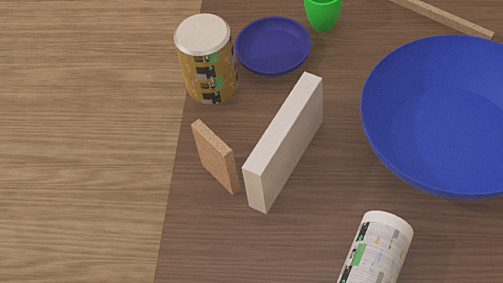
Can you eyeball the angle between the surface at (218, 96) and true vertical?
Approx. 0 deg

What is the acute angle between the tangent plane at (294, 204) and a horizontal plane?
Approx. 0 deg

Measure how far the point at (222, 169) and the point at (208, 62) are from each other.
Approx. 5.7 in

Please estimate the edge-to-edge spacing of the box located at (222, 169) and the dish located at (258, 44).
Approx. 5.7 in

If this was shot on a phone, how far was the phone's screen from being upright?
Approx. 56 deg

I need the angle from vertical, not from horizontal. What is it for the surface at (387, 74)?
Approx. 29 deg

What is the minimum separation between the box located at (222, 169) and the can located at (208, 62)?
Approx. 3.5 in

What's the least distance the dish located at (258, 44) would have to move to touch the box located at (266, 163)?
Approx. 2.7 in

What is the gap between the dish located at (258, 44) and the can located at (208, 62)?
Approx. 0.4 in

